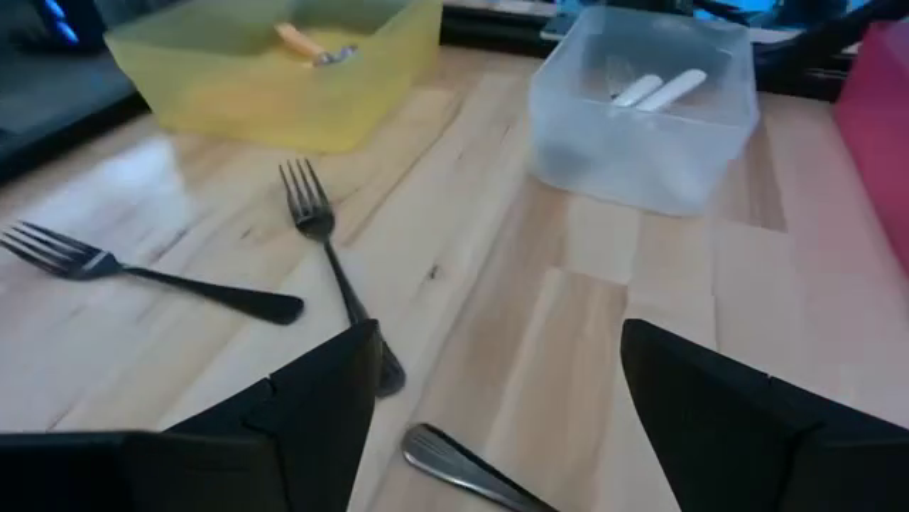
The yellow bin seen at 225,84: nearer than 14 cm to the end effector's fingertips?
nope
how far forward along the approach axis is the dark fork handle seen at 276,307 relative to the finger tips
115 mm
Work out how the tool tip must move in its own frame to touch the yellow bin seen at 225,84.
left: 173 mm, then up: 62 mm, then forward: 241 mm
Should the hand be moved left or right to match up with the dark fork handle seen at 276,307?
left
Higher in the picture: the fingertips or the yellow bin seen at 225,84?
the yellow bin seen at 225,84
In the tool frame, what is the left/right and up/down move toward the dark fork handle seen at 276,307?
left: 104 mm, then down: 47 mm
